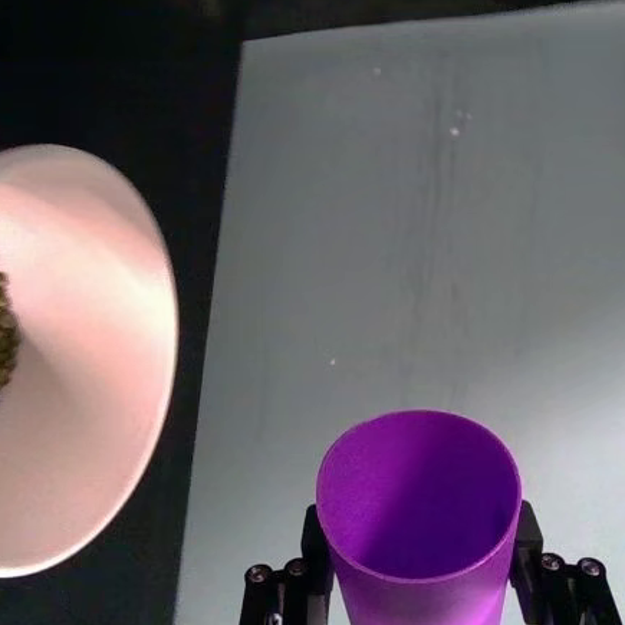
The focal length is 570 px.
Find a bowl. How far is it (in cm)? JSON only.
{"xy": [94, 359], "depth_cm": 24.2}
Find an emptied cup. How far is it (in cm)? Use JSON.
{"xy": [417, 523], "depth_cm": 16.7}
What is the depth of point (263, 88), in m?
0.81
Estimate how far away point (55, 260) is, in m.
0.23
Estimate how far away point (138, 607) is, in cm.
38.0
